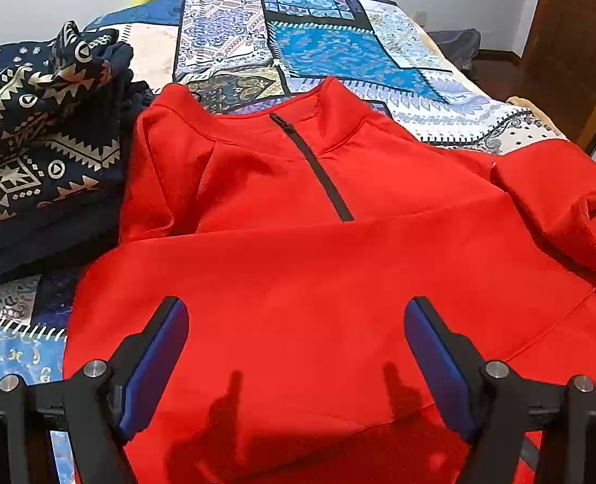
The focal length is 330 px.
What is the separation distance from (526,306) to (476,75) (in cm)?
182.0

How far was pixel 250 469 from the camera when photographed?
5.81 inches

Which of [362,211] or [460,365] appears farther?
[362,211]

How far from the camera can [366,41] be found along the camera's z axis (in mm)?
538

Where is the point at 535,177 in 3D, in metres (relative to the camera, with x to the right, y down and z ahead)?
(0.219, -0.054, 0.244)

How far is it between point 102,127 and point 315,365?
0.20m

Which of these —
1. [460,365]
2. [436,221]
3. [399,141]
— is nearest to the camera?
[460,365]

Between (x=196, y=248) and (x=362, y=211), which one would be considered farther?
(x=362, y=211)

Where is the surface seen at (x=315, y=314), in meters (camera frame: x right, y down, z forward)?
(0.011, 0.046, 0.206)

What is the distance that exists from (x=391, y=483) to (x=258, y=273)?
15.5cm

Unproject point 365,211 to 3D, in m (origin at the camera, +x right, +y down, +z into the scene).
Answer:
(0.053, -0.024, 0.257)

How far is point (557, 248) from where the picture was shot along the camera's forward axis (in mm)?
206

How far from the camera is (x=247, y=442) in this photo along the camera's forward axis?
0.16 m

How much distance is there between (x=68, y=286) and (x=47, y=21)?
1.36 meters

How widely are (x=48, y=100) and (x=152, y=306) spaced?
14.5 centimetres

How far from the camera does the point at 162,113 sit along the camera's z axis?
0.684 feet

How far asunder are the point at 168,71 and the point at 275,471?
537 mm

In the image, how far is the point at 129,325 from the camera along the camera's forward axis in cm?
20.1

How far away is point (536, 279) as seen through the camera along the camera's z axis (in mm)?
195

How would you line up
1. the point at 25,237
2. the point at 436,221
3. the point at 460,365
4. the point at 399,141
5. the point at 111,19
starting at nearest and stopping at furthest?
the point at 460,365
the point at 25,237
the point at 436,221
the point at 399,141
the point at 111,19

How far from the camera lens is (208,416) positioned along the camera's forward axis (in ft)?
0.55

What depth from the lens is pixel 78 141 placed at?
16.6 cm
